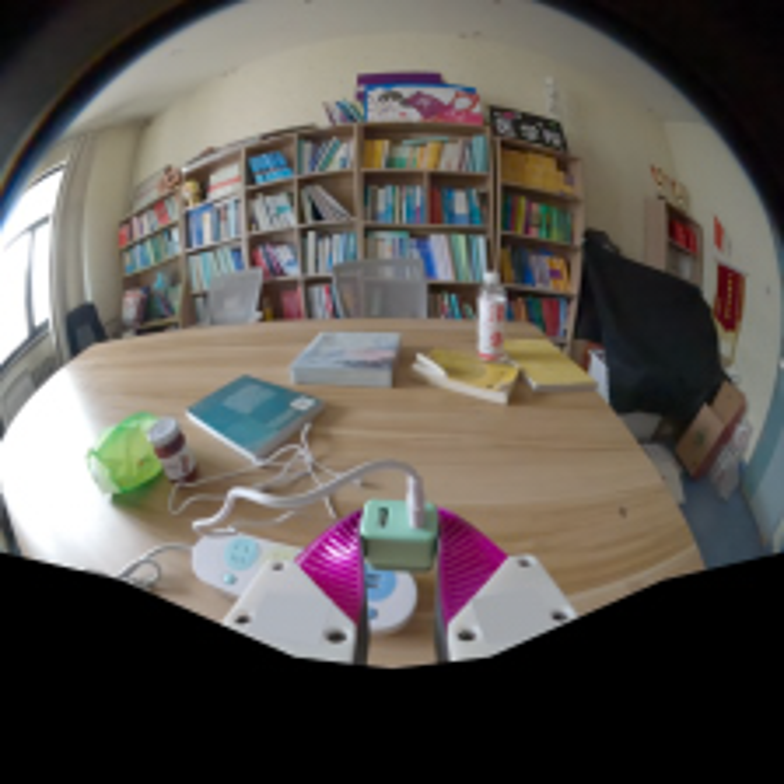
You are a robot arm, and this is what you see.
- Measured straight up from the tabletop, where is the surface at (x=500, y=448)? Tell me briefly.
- The surface at (x=500, y=448) is 0.0 cm above the tabletop.
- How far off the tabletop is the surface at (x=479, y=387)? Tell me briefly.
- The surface at (x=479, y=387) is 2.1 cm above the tabletop.
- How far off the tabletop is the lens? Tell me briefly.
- The lens's height over the tabletop is 29.7 cm.
